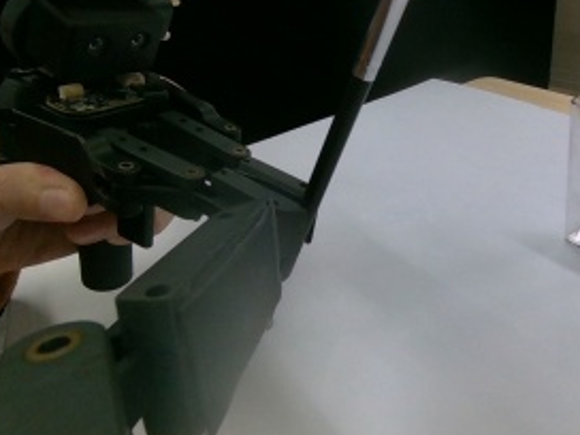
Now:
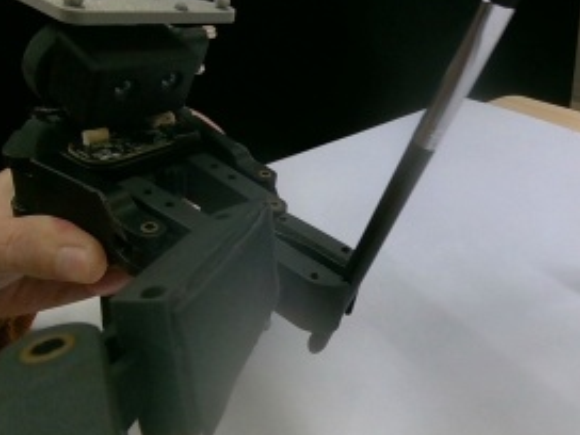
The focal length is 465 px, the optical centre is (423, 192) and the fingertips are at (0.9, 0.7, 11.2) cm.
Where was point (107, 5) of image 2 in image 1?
out of view
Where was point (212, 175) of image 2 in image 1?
[181, 128]
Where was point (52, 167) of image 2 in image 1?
[33, 116]
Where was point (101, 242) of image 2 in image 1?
[81, 185]
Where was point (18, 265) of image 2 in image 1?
[4, 205]
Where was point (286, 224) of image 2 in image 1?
[250, 166]
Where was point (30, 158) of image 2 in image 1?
[12, 109]
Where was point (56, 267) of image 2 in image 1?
[40, 207]
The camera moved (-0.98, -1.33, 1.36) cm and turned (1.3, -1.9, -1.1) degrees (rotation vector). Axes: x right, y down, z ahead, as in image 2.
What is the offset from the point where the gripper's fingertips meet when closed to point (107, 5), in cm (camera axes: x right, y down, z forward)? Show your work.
In image 1: out of view, so can't triangulate
Depth by eye ~ 14.1 cm
Right of the camera ~ -9.7 cm
Down from the camera ~ -5.8 cm
From the fingertips = (right, down, depth) - fingertips = (-9.7, -5.8, 14.1) - (0.9, 0.7, 11.2) = (-10.6, -6.5, 2.9) cm
Between the fingers? no
